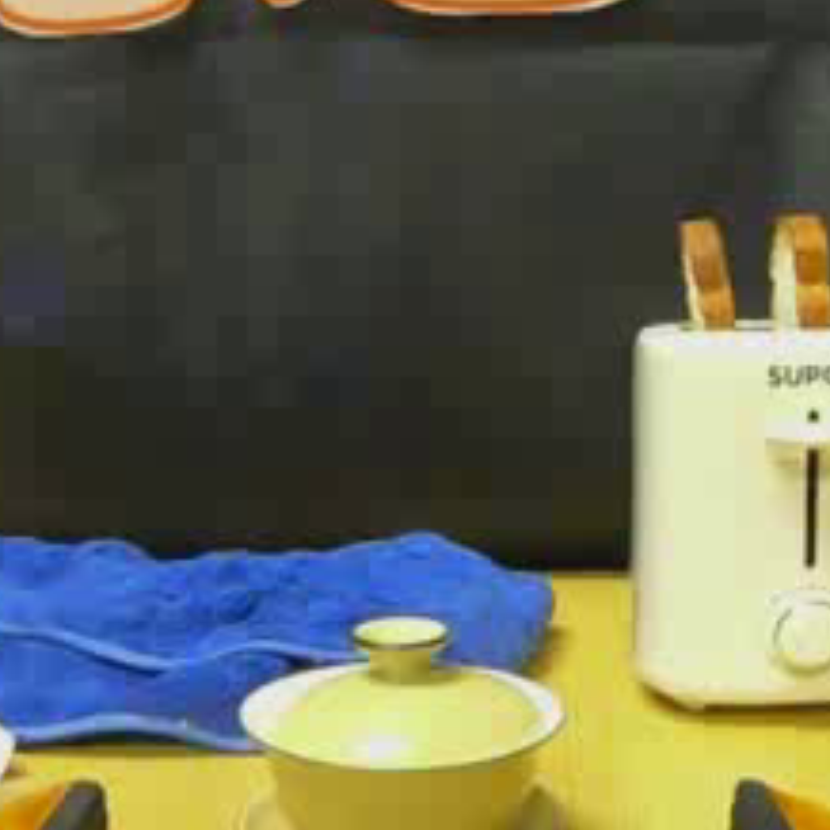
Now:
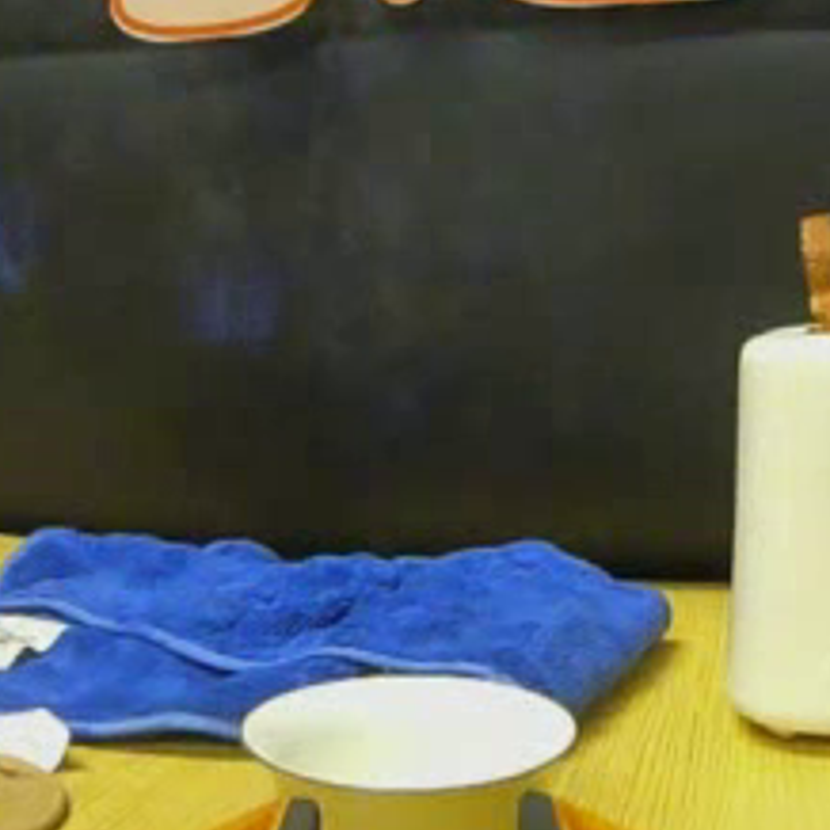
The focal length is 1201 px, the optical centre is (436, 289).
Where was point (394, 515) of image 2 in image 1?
[250, 513]
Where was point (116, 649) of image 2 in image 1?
[23, 652]
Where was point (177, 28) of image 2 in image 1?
[53, 22]
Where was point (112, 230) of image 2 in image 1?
out of view
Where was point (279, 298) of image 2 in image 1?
[143, 297]
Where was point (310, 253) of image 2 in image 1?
[176, 251]
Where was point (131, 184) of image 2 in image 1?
out of view
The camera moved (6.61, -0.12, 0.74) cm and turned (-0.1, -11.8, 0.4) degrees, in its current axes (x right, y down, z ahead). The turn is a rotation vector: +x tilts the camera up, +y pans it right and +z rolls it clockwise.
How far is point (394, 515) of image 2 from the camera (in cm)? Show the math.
Match in image 1: (250, 513)
Lens distortion: too large to triangulate
Depth ≈ 70.9 cm
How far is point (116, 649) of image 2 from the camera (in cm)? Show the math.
Match in image 1: (23, 652)
Lens distortion: too large to triangulate
Depth ≈ 50.4 cm
